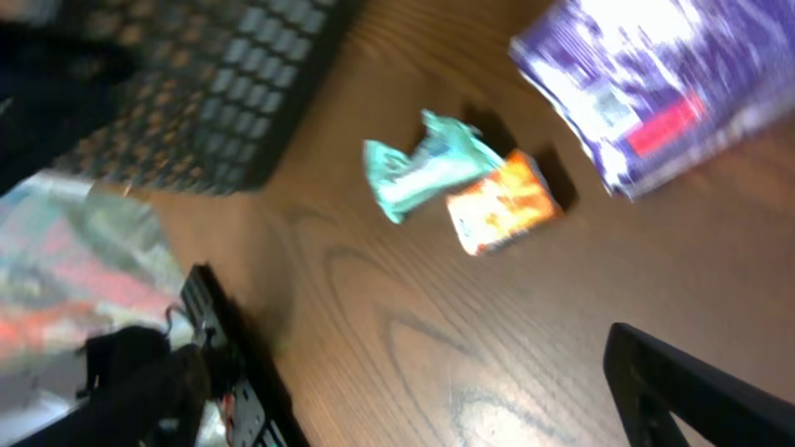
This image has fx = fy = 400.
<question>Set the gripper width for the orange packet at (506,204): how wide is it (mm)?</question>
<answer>approximately 49 millimetres</answer>
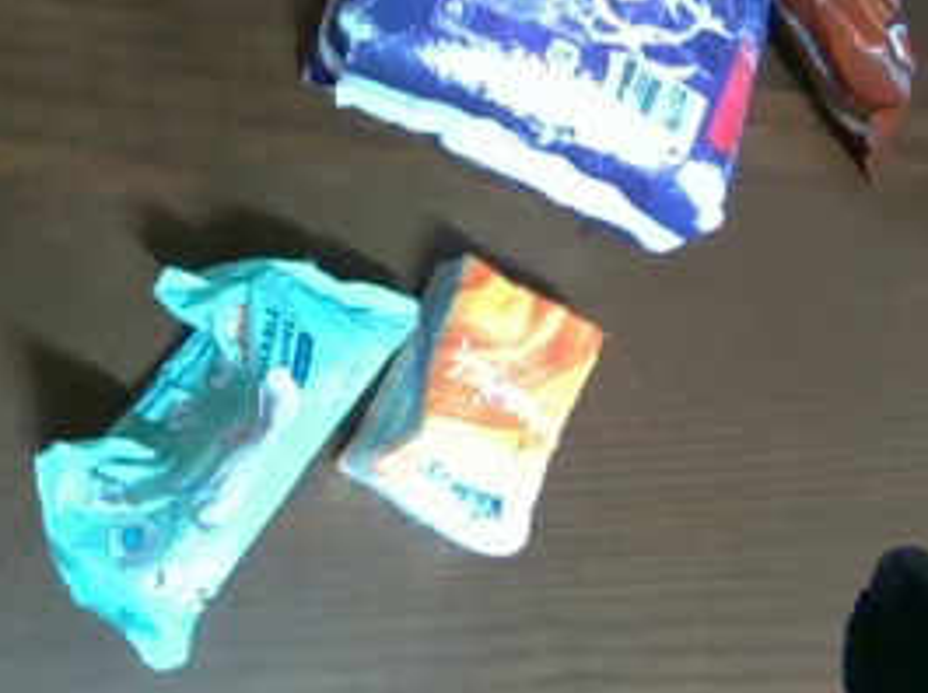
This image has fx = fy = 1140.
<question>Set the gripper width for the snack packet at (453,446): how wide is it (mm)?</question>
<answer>approximately 53 millimetres</answer>
